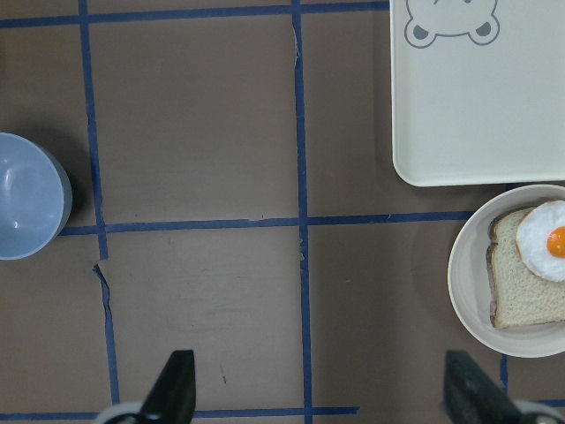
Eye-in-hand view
> Would pulling the plate @ (468, 277) to the right bring it closer to the centre of the photo?
no
> From the middle of the image, which direction, right or left, should a sideways sweep go so that it reaches the border having never met the bread @ (526, 299)?
left
> If the gripper moved sideways into the bread @ (526, 299), which side of the gripper, left or right, would lead into the contact, as the camera sees it?
right
